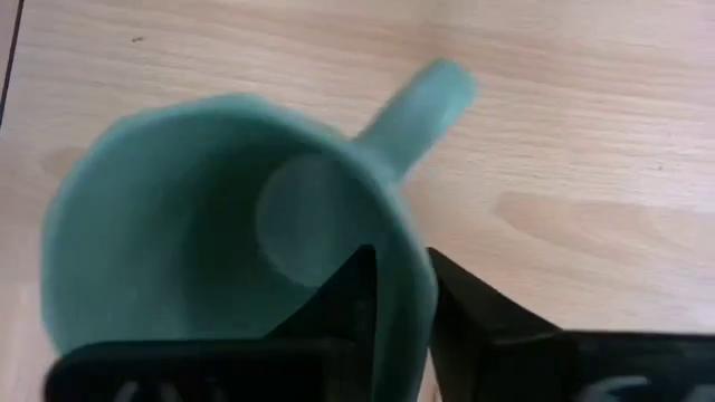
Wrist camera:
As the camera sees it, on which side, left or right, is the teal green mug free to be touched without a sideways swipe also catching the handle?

Left.

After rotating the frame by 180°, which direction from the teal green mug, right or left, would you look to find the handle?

Left.

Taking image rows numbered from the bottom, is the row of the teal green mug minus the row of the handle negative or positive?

Negative.

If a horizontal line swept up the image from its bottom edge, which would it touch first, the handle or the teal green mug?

The teal green mug.

